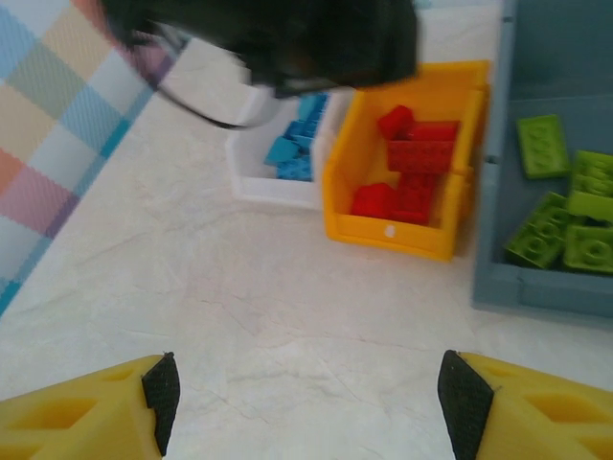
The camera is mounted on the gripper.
The camera sees the point at [165, 78] at a depth of 70.6 centimetres.
The point at [316, 247] appears at a camera distance of 40.5 centimetres.
A straight line from the point at [316, 247] to the point at [484, 47] would be 31.2 centimetres long.
Looking through the camera, the point at [505, 225] is about 33.5 centimetres away.
The distance between the lens and the point at [484, 47] is 44.3 centimetres.
Along the optical axis, the point at [292, 397] is offset behind the point at [56, 389] by 27.0 centimetres.
Seen from the camera, the point at [570, 339] lies at a depth of 28.2 centimetres.
A straight line from the point at [570, 339] to the point at [292, 397] would be 23.0 centimetres long.
